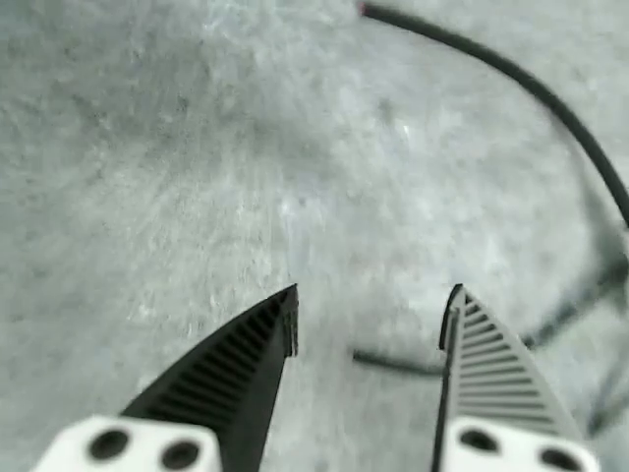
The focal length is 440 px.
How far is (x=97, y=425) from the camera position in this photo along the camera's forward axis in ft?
0.243

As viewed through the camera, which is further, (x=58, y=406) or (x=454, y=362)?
(x=58, y=406)

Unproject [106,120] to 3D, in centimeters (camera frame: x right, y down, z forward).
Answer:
(-7.5, -4.2, 16.1)

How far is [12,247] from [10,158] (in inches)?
1.41

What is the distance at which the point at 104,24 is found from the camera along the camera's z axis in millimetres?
151

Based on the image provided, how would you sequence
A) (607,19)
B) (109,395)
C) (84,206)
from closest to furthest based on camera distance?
1. (607,19)
2. (84,206)
3. (109,395)

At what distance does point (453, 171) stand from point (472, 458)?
11.5 cm

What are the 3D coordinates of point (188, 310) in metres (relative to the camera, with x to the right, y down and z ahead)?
(-0.052, 0.030, 0.185)

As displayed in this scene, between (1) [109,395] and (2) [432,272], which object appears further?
(1) [109,395]

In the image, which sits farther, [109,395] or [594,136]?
[109,395]

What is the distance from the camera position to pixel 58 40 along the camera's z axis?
15.3 centimetres

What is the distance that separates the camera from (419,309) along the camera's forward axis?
18.2 cm

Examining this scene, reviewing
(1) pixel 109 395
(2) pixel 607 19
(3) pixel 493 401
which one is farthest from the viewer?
(1) pixel 109 395

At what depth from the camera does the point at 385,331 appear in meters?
0.186

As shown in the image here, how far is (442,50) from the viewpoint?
151 millimetres

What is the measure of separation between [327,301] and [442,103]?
87 millimetres

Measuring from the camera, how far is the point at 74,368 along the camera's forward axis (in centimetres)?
19.5

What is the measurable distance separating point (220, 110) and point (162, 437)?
116mm

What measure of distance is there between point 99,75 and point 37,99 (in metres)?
0.025

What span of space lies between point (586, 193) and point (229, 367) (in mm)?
145

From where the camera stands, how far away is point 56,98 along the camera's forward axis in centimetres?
15.9

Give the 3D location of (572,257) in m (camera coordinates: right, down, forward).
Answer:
(0.100, 0.008, 0.173)

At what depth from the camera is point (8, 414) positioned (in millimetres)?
204
